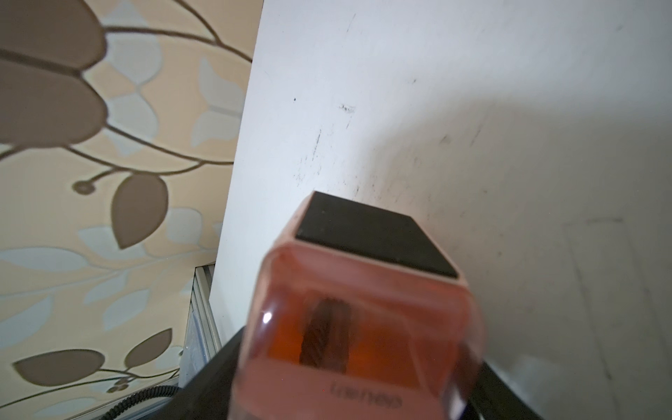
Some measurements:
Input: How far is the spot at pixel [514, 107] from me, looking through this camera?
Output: ~0.075 m.
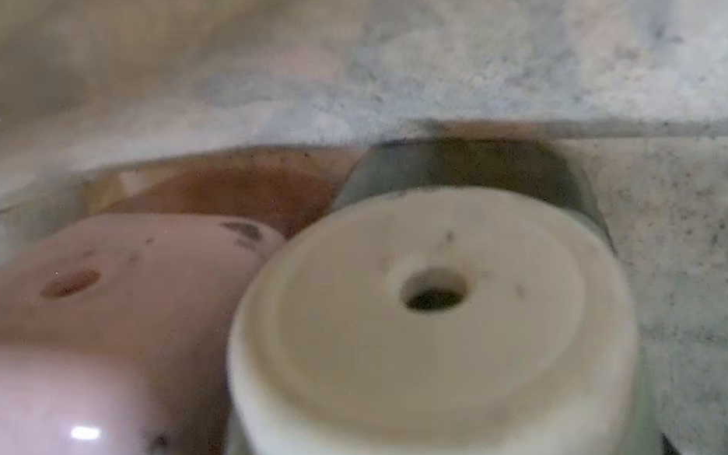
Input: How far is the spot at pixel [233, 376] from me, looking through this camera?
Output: ~0.075 m.
